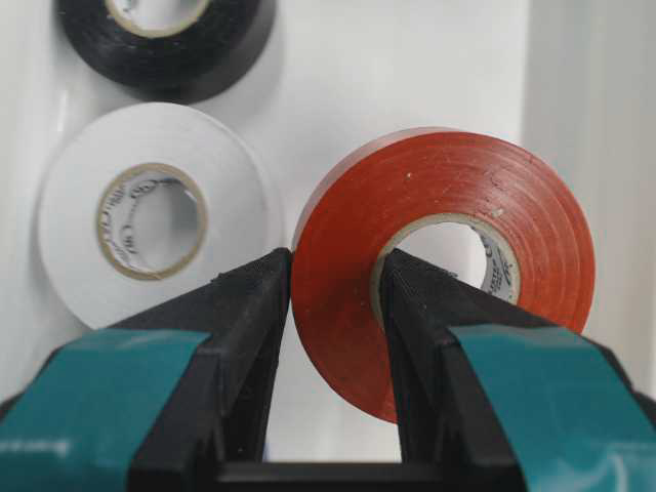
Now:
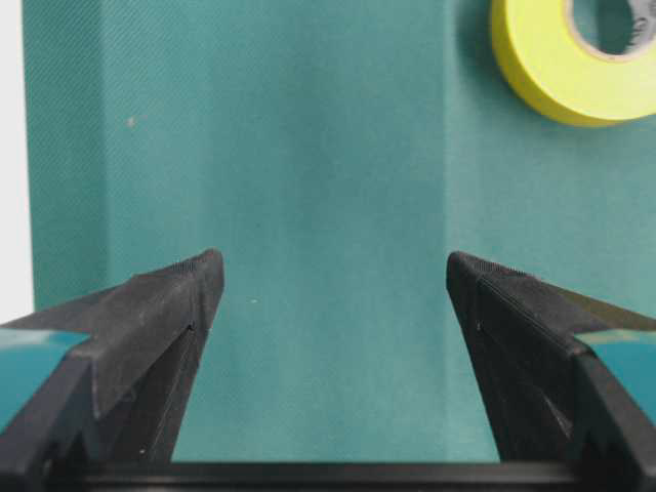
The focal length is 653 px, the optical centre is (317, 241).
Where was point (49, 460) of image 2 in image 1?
on the gripper
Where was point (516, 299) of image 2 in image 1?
on the gripper
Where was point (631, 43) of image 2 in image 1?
out of view
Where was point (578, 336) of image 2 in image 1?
on the gripper
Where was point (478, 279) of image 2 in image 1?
on the gripper
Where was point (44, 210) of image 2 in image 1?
out of view
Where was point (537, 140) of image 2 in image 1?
out of view
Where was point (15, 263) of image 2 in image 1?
out of view
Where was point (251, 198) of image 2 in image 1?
out of view
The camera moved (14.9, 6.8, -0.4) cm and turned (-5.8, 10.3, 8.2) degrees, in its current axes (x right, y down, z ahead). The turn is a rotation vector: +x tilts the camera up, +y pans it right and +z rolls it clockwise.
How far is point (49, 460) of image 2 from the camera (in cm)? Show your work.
Same point in image 1: it moves with the camera, so can't triangulate
Depth ~ 8.6 cm
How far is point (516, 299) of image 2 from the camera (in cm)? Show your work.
Same point in image 1: it moves with the camera, so can't triangulate
Depth ~ 12.1 cm
